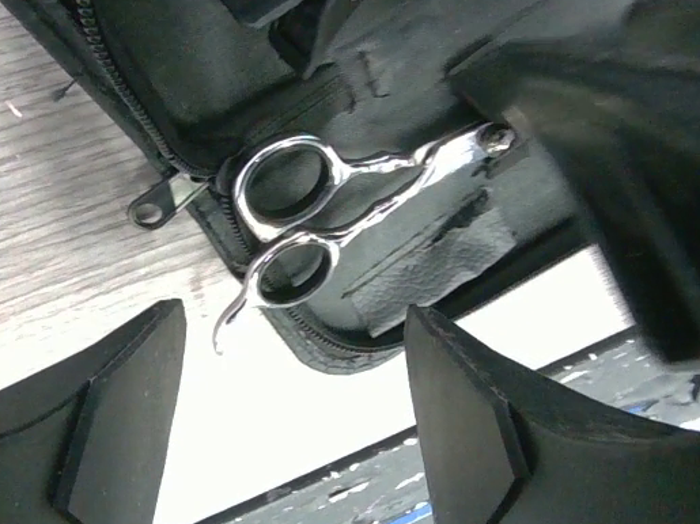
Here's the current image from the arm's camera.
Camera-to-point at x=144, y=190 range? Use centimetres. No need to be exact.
14 cm

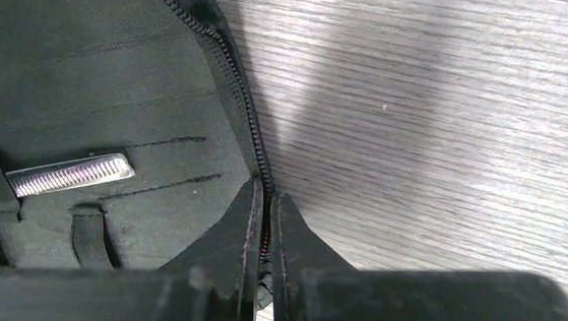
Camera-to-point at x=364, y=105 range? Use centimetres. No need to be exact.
13 cm

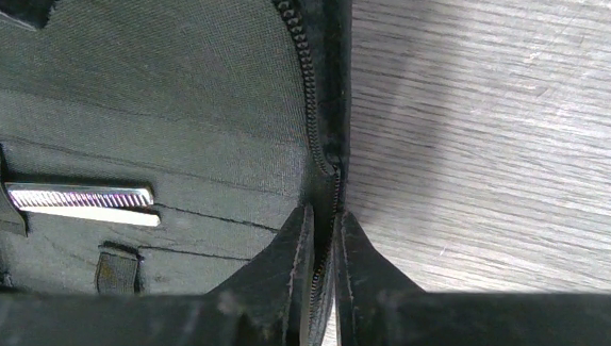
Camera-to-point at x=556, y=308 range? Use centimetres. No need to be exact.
3 cm

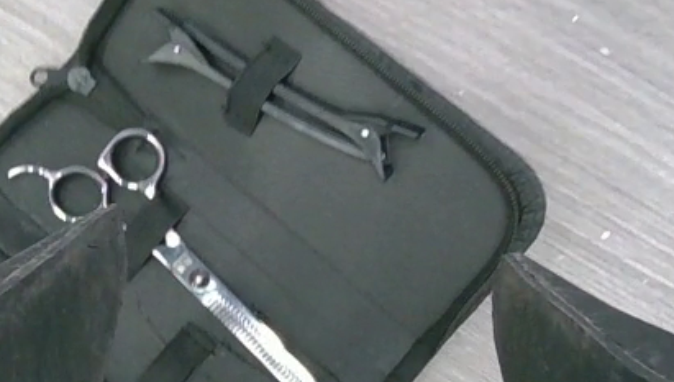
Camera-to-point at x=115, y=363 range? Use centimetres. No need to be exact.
29 cm

